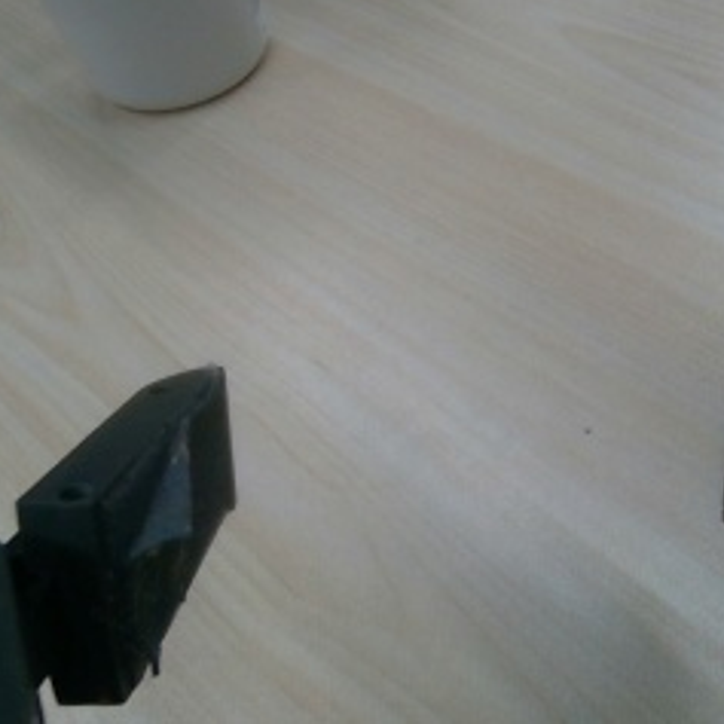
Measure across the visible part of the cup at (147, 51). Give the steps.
Physical size ~ 6.4 cm
Opposite edges: (74, 51), (264, 51)
Apparent size = 264 - 74 = 190 px
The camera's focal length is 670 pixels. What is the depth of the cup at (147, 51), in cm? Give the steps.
Depth = focal length * physical size / apparent size = 670 * 6.4 / 190 = 22.6 cm
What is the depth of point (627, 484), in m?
0.148
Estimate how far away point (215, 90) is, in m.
0.238
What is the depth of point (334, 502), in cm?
15.3
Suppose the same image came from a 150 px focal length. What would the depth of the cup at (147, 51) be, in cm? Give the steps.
Depth = focal length * physical size / apparent size = 150 * 6.4 / 190 = 5.1 cm
